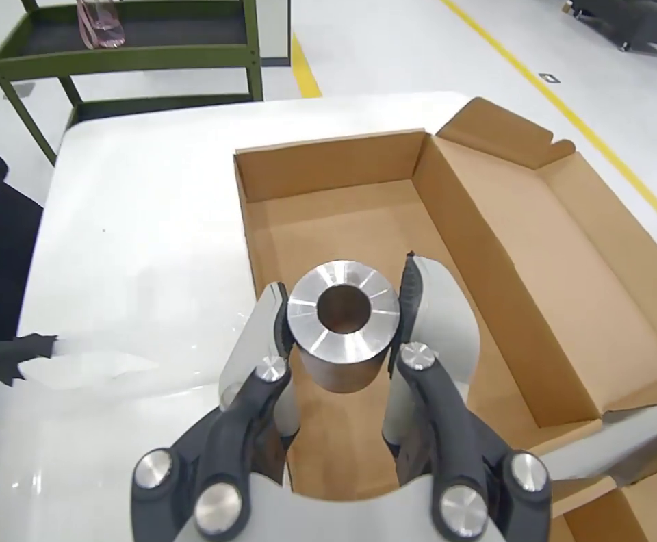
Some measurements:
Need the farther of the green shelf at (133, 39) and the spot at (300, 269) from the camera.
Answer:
the green shelf at (133, 39)
